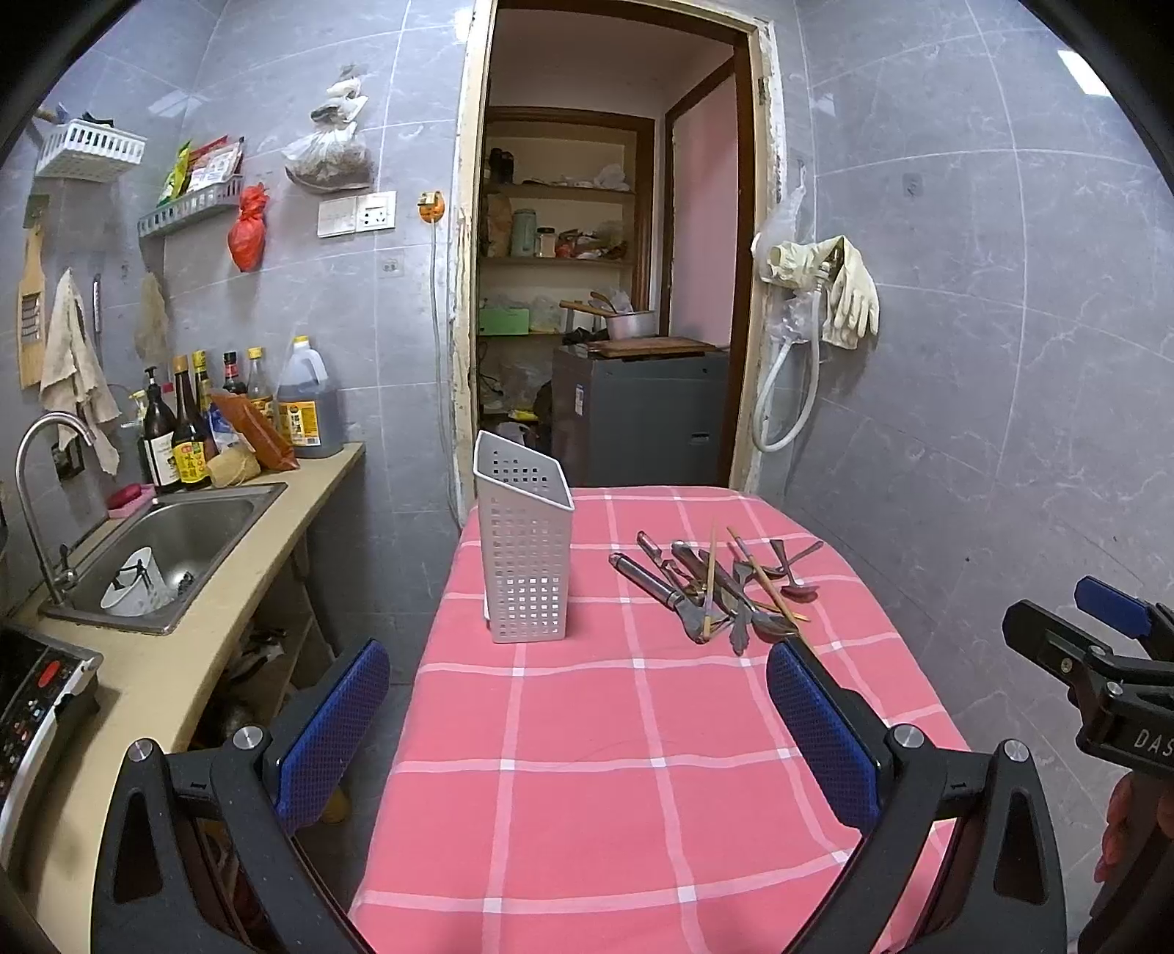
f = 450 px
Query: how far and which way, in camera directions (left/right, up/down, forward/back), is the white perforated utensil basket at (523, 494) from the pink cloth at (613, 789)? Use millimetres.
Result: 64 mm left, 194 mm up, 82 mm forward
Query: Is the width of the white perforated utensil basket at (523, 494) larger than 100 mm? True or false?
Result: false
